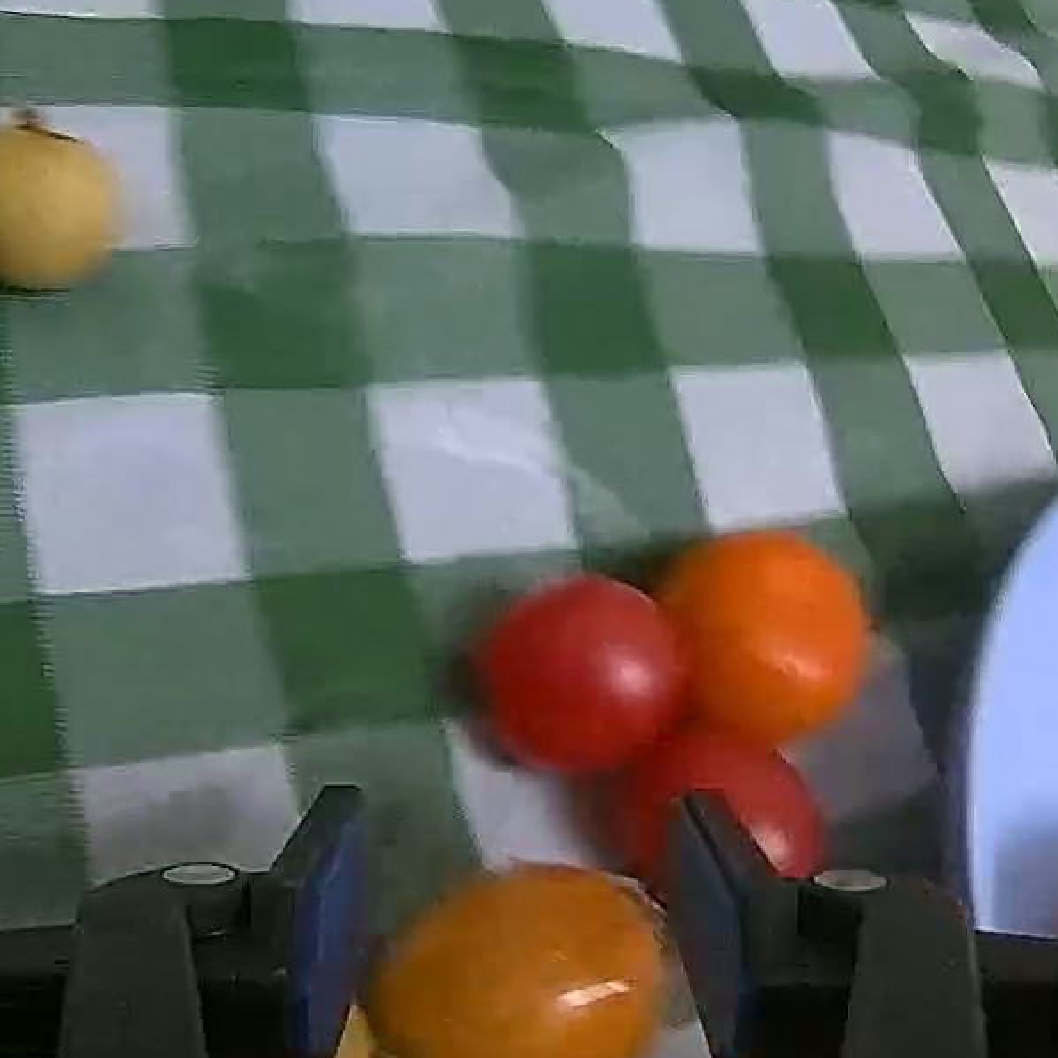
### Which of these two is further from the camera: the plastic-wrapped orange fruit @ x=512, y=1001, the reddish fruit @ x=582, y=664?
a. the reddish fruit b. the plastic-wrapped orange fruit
a

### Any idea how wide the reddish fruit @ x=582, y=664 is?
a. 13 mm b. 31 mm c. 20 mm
b

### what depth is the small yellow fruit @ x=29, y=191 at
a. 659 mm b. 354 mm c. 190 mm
c

